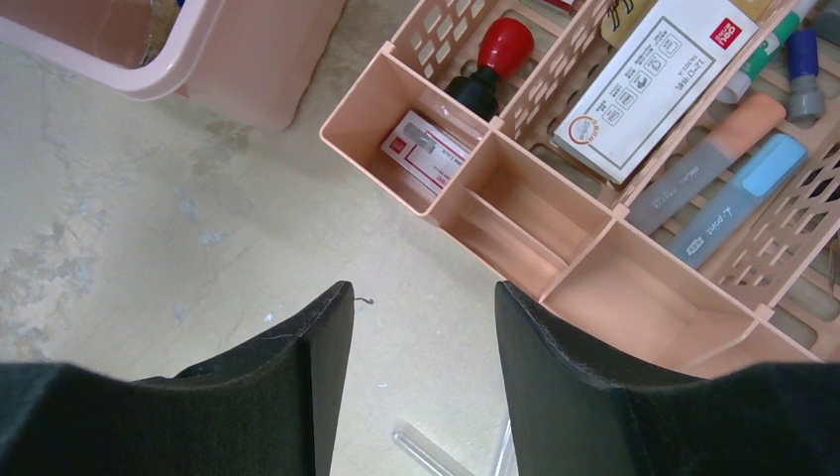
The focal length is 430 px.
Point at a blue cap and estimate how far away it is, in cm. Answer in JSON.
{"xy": [803, 59], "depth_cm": 26.7}
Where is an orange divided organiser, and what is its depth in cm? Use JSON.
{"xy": [532, 212], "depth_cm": 30.1}
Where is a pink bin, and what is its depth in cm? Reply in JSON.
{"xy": [235, 61], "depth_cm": 25.2}
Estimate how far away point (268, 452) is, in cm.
7.0
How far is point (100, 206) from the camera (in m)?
0.390
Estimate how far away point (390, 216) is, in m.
0.334
